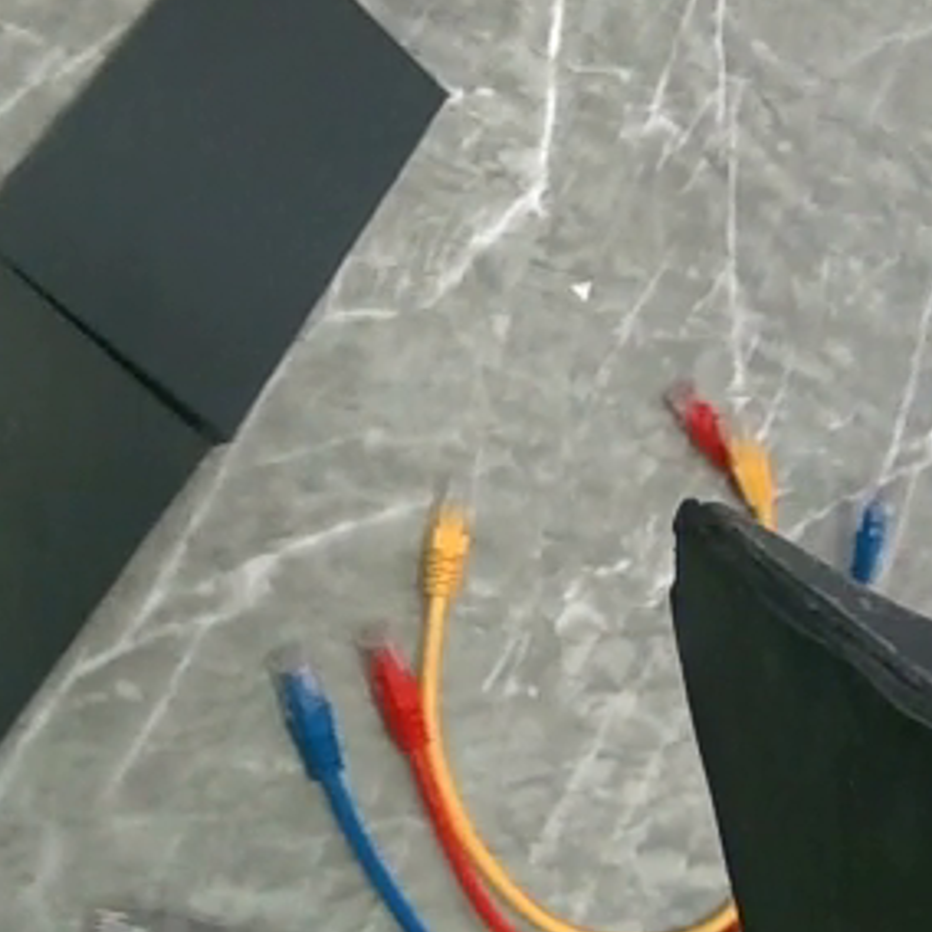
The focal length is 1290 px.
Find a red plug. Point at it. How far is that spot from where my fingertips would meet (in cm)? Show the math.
Where the fingertips would meet: at (301, 522), depth: about 14.9 cm
Red plug: at (398, 697), depth: about 42.7 cm
Ahead = object depth - fingertip depth = 42.7 - 14.9 = 27.8 cm
Right of the fingertips: about 2.1 cm
Down from the fingertips: about 9.1 cm
Distance = sqrt(ahead^2 + right^2 + down^2) = sqrt(27.8^2 + 2.1^2 + 9.1^2) = 29.3 cm
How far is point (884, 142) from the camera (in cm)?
64.6
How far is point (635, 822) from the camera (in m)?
0.483
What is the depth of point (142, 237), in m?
0.387
